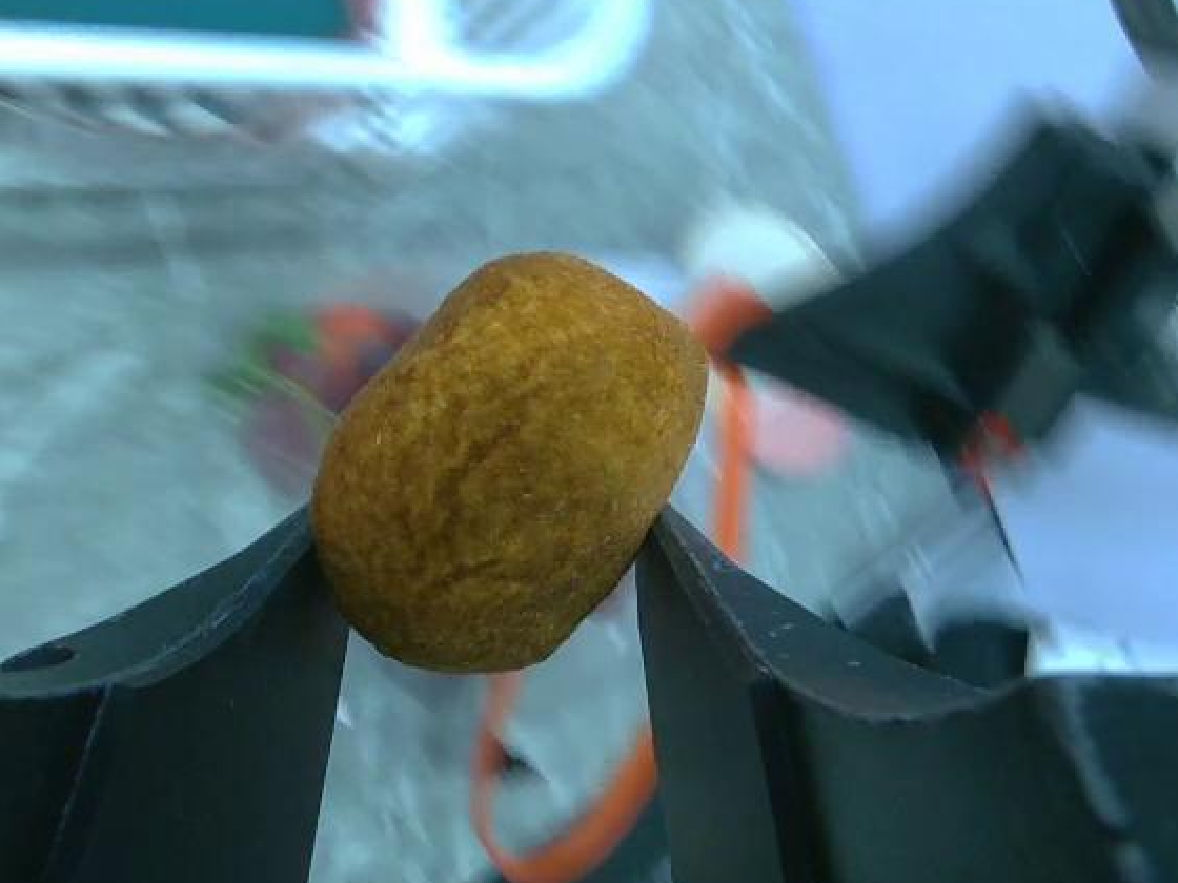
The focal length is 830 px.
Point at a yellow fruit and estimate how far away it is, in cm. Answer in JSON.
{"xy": [505, 463], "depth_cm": 10.6}
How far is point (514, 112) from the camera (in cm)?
53.5
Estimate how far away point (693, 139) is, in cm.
63.4
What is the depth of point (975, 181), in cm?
24.5
